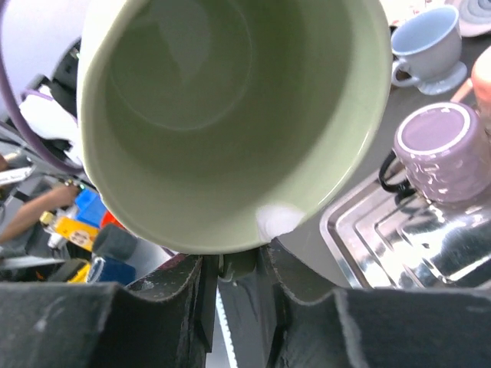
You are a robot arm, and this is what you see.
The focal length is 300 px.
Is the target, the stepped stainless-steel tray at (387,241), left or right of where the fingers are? right
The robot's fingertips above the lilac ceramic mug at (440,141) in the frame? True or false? false
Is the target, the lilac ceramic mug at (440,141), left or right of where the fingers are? right
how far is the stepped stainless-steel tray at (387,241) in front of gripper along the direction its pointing 0.111 m
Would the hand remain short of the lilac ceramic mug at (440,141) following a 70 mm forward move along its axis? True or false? true
